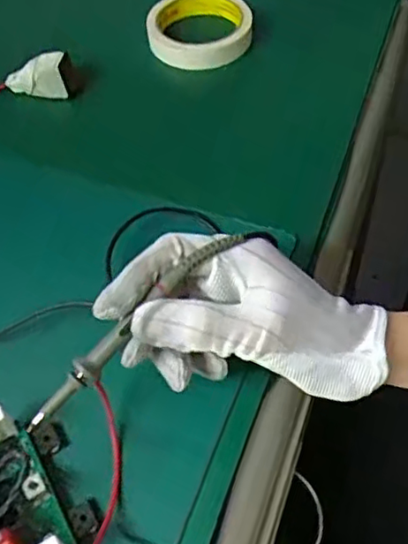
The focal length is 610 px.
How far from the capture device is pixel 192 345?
292 millimetres

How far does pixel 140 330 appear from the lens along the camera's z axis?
290 mm

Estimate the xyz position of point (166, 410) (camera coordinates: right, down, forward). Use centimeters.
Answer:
(-2.0, 7.6, 34.5)

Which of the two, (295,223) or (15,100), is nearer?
(15,100)

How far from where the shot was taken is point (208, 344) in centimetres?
29.1

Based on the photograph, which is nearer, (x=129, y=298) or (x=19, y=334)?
(x=129, y=298)

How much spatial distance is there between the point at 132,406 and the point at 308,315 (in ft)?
0.375

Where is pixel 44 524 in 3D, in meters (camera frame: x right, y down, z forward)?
(-0.079, 0.125, 0.319)

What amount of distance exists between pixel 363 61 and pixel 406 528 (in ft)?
1.712

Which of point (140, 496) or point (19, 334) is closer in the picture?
point (140, 496)

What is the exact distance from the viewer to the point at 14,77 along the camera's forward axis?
52.6cm

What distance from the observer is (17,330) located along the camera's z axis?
398 mm

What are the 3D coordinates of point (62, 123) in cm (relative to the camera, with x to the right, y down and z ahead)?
(-12.3, -13.0, 53.1)

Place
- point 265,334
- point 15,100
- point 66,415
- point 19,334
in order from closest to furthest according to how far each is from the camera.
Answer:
point 265,334
point 66,415
point 19,334
point 15,100

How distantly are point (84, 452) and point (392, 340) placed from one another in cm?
17.9

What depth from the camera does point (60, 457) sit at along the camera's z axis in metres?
0.345

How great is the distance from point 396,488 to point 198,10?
48.1cm

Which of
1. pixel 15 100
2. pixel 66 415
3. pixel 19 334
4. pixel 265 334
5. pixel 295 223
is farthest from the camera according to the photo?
pixel 295 223

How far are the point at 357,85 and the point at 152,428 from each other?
58.9 centimetres

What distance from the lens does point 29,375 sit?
379 mm

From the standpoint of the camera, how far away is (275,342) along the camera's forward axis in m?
0.290

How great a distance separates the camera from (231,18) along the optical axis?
0.576m

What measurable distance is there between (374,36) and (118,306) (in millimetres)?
555
